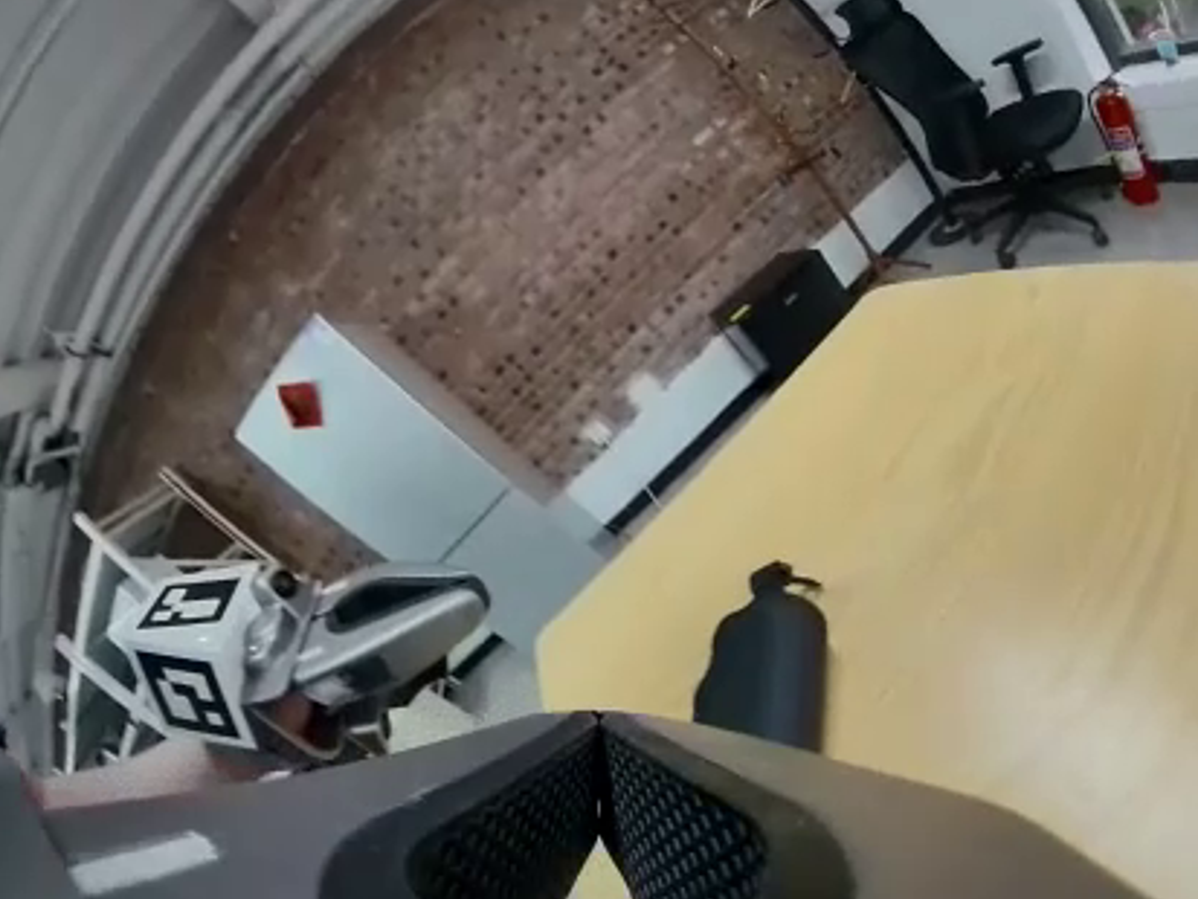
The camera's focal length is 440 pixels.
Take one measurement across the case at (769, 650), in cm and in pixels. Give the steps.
Physical span ≈ 5.8 cm
Endpoints: (715, 636), (828, 665)
Span in the image = √((828 − 715)² + (665 − 636)²) = 117 px
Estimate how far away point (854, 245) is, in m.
1.903
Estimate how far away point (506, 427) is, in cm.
197.3
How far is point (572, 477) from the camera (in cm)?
210.2
